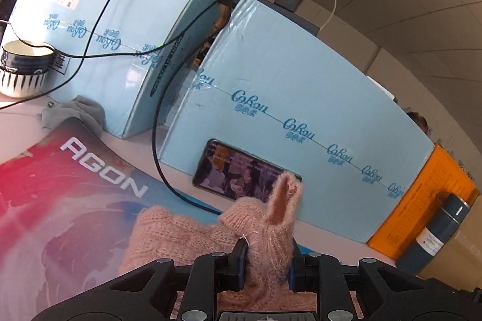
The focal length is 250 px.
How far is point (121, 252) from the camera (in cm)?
17.7
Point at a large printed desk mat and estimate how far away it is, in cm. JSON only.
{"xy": [84, 207], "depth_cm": 18.8}
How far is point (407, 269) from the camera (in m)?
0.490
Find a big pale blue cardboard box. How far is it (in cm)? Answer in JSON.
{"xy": [301, 127], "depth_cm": 36.9}
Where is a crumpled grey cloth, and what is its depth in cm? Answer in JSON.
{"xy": [75, 113], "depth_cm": 25.5}
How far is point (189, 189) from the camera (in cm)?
33.7
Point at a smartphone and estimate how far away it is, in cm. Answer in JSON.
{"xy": [241, 175], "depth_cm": 36.9}
